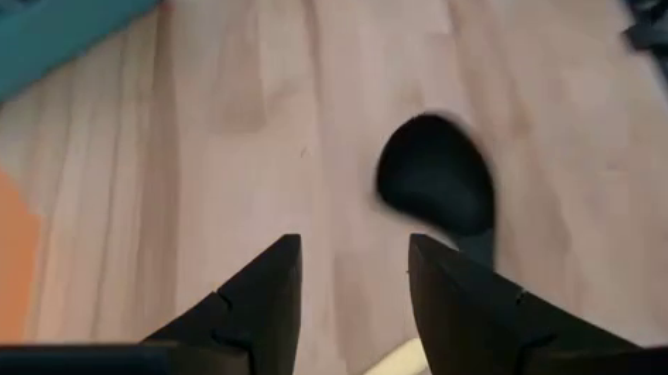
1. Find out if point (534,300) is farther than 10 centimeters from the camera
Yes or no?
No
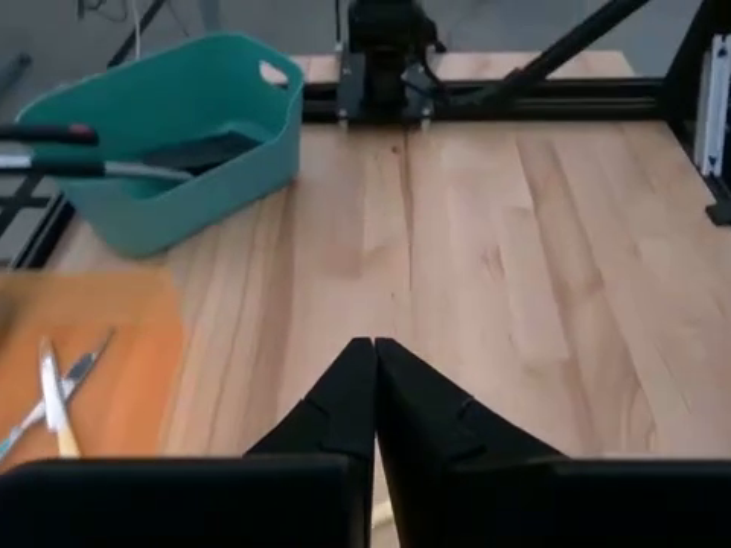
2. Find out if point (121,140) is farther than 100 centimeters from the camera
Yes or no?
No
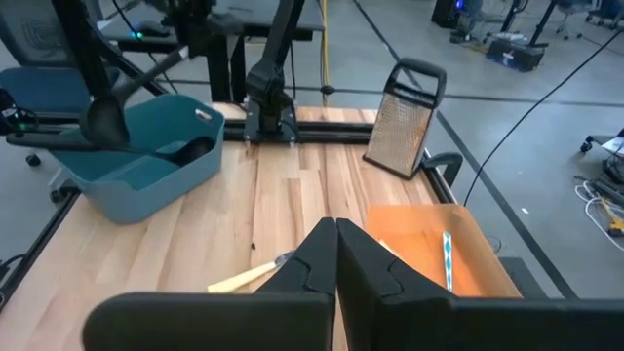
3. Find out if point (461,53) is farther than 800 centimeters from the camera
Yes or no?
No
